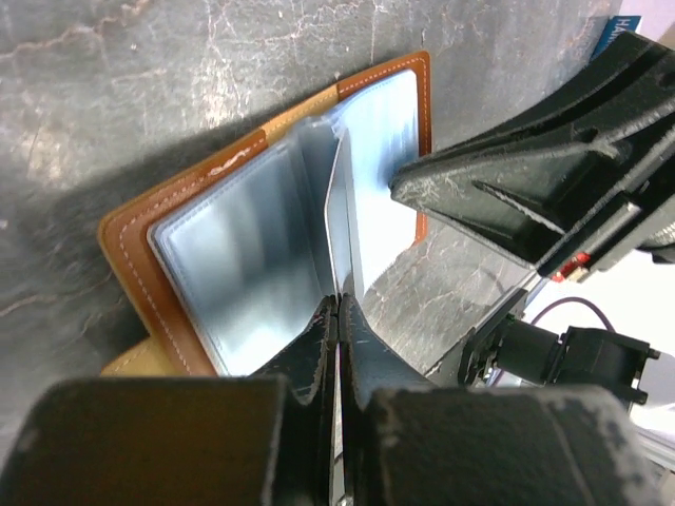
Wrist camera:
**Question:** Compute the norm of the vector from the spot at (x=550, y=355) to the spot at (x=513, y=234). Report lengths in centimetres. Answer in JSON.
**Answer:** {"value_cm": 29.7}

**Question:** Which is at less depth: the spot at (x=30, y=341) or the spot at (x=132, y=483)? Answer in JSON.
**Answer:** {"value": "spot at (x=132, y=483)"}

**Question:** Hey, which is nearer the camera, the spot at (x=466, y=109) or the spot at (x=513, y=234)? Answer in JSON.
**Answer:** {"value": "spot at (x=513, y=234)"}

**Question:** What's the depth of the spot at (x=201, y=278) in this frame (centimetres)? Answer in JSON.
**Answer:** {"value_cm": 12.5}

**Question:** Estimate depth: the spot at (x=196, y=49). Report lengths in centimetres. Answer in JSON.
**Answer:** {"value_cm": 11.1}

